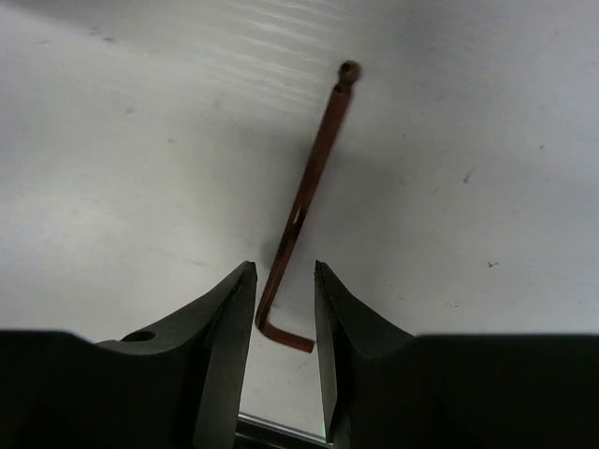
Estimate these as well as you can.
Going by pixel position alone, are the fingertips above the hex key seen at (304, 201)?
No.
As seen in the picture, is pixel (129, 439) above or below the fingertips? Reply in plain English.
In the picture, pixel (129, 439) is below the fingertips.
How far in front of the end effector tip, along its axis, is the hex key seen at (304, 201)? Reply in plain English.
Something like 1.4 cm.
